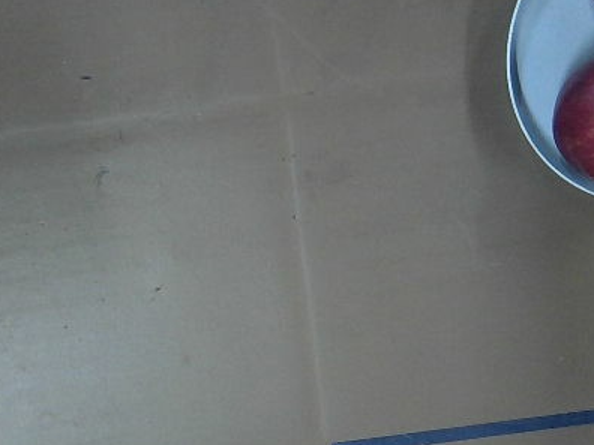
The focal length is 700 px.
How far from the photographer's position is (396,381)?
472 millimetres

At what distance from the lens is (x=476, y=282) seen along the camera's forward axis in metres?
0.464

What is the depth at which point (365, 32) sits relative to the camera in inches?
17.01

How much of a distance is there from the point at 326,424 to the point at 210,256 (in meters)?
0.140

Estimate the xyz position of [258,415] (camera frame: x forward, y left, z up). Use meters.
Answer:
(0.470, 0.026, -0.131)

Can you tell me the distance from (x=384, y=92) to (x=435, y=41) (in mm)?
43

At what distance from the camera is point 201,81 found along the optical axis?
1.412ft

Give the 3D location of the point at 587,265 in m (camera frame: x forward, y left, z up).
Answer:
(0.467, -0.189, -0.028)

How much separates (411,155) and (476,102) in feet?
0.168

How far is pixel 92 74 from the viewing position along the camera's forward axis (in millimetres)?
425

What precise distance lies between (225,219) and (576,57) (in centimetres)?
23.8

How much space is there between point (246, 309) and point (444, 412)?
0.153 m

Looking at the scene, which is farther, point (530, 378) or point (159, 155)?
point (530, 378)

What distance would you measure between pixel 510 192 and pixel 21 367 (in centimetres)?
34.0

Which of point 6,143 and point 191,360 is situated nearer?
point 6,143

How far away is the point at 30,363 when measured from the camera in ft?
1.487

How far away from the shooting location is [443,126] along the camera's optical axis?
445 millimetres

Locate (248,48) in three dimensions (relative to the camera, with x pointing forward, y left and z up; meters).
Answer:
(0.429, 0.030, 0.107)

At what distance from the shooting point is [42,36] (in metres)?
0.419

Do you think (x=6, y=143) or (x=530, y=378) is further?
(x=530, y=378)

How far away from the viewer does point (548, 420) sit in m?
0.484
